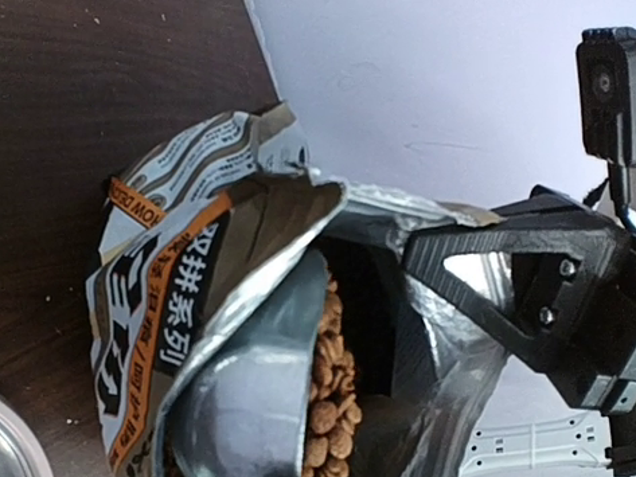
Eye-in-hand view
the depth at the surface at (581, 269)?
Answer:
0.153 m
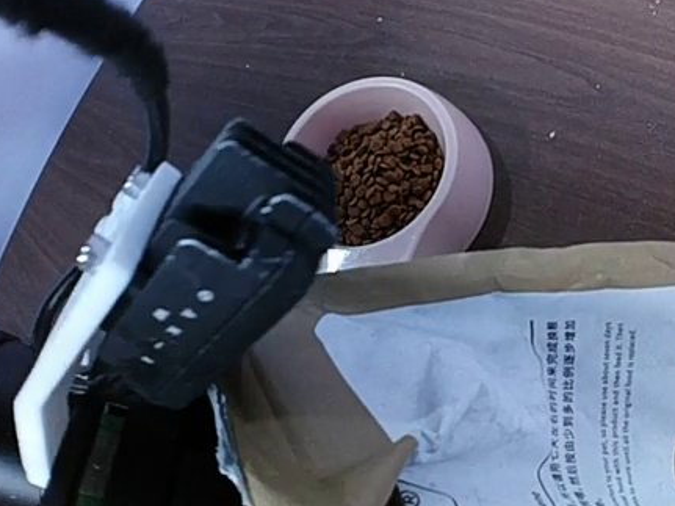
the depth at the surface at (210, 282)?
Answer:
0.078 m
